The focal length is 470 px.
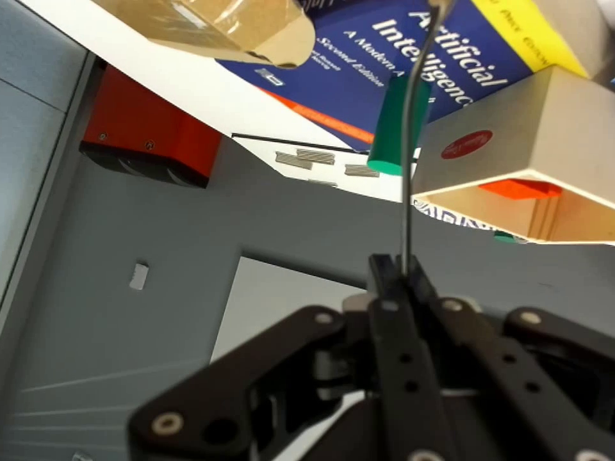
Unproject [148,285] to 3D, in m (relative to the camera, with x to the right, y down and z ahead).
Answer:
(-0.800, 0.277, 2.369)

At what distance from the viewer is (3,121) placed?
2350 mm

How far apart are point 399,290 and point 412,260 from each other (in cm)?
2.4

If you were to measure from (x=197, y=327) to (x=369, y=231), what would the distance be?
938mm

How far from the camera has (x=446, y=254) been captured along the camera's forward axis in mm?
1828

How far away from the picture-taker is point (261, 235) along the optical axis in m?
2.16

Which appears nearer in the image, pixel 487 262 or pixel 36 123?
pixel 487 262

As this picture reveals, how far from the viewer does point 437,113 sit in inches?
14.04

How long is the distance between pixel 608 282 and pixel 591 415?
5.910 feet

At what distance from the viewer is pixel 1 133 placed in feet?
7.73

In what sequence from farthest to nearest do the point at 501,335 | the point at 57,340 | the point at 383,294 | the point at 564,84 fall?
the point at 57,340 > the point at 564,84 > the point at 383,294 > the point at 501,335

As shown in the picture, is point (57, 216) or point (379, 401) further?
point (57, 216)

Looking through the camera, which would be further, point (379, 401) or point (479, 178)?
point (479, 178)

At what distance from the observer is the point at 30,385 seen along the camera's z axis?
2.58 m

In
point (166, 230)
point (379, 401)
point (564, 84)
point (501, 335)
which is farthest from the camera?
point (166, 230)

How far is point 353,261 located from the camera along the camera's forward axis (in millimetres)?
1966

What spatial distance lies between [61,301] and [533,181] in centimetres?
278.9

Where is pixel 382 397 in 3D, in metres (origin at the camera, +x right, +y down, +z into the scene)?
(0.014, 0.030, 0.085)

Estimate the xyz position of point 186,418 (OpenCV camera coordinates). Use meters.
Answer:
(-0.022, 0.034, 0.086)

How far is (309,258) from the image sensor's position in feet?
6.71

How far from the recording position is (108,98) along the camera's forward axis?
7.264 ft

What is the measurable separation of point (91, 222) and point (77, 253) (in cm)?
19.0

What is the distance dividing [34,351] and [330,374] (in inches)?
117.60
